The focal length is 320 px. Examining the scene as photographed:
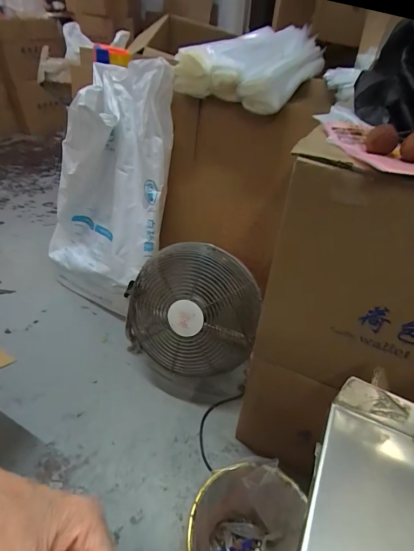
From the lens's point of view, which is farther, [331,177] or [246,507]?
[246,507]

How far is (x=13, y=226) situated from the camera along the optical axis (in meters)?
1.574

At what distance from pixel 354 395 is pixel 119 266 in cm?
89.3

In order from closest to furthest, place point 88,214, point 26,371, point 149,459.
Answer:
1. point 149,459
2. point 26,371
3. point 88,214

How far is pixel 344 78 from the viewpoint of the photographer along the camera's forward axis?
75.1 centimetres

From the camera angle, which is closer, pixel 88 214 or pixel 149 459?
pixel 149 459

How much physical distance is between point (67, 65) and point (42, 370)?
0.986 m

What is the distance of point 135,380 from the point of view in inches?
39.25

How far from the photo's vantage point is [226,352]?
2.826ft

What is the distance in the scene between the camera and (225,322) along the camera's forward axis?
94.7cm

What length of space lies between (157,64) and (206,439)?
37.77 inches

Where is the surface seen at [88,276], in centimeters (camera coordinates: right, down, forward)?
(-41.8, 0.5, 112.6)

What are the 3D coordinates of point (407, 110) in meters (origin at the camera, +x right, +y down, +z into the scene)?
(0.260, -0.214, 0.414)

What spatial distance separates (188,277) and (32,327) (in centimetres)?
64.4

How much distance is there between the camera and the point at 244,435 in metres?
0.829

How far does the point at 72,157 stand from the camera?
37.27 inches

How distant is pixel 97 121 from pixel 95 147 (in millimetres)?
129

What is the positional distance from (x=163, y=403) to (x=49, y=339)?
0.465 m

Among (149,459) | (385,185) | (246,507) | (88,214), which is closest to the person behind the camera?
(385,185)

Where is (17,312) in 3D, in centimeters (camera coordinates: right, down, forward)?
(-68.4, 13.3, 115.1)

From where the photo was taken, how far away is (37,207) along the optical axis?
5.586ft

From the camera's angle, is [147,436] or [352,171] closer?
[352,171]

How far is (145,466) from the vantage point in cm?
81.1
